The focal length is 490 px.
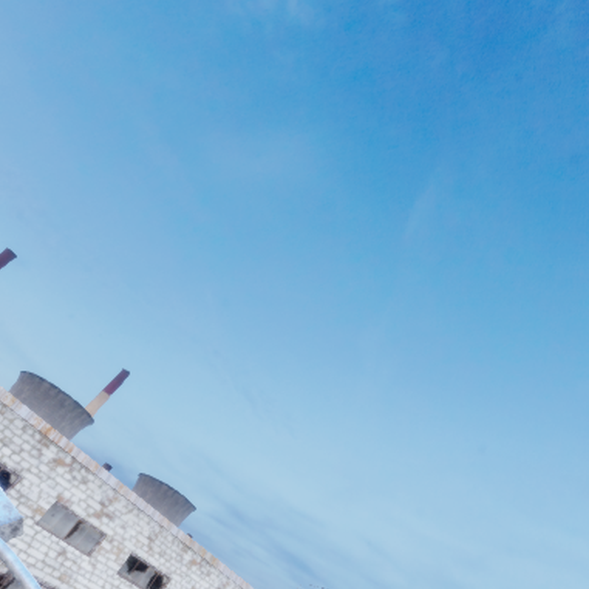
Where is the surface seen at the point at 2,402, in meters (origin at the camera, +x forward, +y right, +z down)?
(18.68, -10.10, 4.11)

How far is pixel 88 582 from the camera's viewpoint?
2033 cm

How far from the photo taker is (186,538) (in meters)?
23.6

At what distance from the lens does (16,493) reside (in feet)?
61.7

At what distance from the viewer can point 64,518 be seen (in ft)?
124

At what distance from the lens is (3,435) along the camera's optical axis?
18.7m

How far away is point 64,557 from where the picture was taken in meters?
19.7

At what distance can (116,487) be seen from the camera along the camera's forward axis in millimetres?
21243

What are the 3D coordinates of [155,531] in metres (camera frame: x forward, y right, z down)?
(22.69, -6.37, 11.26)

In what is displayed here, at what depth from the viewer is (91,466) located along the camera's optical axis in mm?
20593

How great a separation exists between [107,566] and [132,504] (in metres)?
2.67

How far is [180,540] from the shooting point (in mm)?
23463

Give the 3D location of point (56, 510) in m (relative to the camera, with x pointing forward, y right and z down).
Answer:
(37.55, -17.46, 16.60)

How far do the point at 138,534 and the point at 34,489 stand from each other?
17.1 feet
